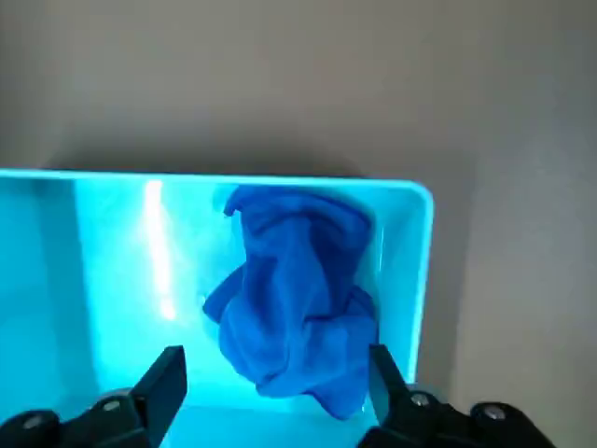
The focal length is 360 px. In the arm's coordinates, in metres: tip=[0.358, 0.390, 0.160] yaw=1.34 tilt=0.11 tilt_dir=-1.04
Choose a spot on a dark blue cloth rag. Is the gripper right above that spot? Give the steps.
Dark blue cloth rag: at (295, 319)
Where the gripper would land: (299, 275)
Gap right in the picture ≈ -0.002 m
Gap up in the picture ≈ -0.027 m
Picture right, in the arm's axes = (cos(yaw), sin(yaw)) = (cos(1.34), sin(1.34)) = (0.229, 0.973)
Picture up, in the arm's axes = (-sin(yaw), cos(yaw)) = (-0.973, 0.229)
Move = gap right × picture right + gap up × picture up = -0.002 × (0.229, 0.973) + (-0.027) × (-0.973, 0.229) = (0.026, -0.008) m
New position = tip + move = (0.358, 0.390) + (0.026, -0.008) = (0.384, 0.382) m
Distance to move = √(0.026² + (-0.008)²) = 0.027 m
Lined up (within 0.02 m)? 0.027 ≥ 0.02, so no
